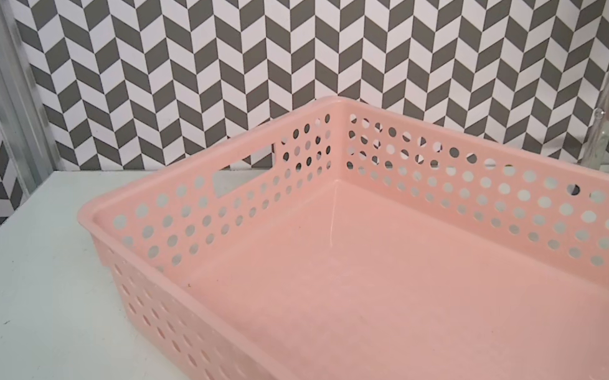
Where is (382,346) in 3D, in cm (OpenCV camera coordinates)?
(5.1, 9.6, 28.4)

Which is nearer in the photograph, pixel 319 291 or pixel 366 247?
pixel 319 291

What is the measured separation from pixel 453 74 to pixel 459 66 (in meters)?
0.01

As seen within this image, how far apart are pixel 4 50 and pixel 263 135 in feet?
0.95

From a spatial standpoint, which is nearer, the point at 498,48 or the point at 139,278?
the point at 139,278

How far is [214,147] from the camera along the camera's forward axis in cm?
32.5

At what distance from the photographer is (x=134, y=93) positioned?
18.98 inches

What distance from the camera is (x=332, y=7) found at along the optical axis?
444mm

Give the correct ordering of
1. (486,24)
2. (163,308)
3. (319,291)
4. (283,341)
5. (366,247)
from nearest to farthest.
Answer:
(163,308), (283,341), (319,291), (366,247), (486,24)

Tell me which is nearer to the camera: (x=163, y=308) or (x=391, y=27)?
(x=163, y=308)

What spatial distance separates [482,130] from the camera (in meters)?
0.51

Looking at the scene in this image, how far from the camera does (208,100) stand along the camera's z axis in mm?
489

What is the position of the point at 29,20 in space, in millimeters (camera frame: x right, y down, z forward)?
(-299, -173, 432)

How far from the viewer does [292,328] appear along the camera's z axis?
0.29 metres

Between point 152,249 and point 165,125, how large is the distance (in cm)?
24.1

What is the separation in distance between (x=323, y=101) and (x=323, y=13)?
0.10m

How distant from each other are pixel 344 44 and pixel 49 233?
1.130ft

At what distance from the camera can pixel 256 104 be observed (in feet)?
1.61

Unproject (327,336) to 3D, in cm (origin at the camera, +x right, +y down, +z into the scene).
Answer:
(1.5, 9.2, 28.7)

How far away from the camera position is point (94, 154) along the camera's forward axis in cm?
51.1

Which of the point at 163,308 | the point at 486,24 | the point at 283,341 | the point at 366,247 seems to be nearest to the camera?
the point at 163,308

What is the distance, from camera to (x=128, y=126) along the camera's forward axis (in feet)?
1.64

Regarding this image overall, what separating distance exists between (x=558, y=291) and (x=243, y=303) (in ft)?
0.78
